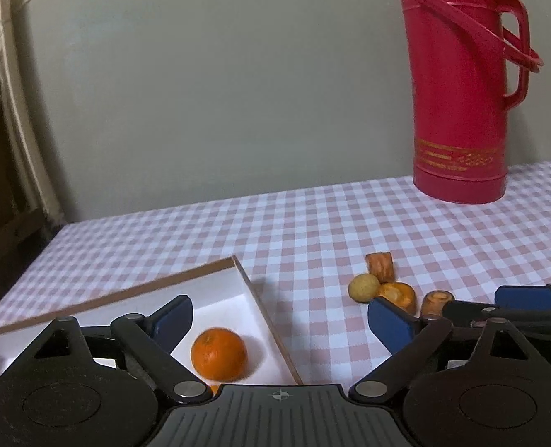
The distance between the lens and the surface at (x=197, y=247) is 39.4 cm.
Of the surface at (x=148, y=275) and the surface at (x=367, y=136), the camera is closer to the surface at (x=148, y=275).
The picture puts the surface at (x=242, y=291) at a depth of 28.6 cm.
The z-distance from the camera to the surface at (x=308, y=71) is 44.3 cm.
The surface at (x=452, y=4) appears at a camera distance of 25.0 cm.
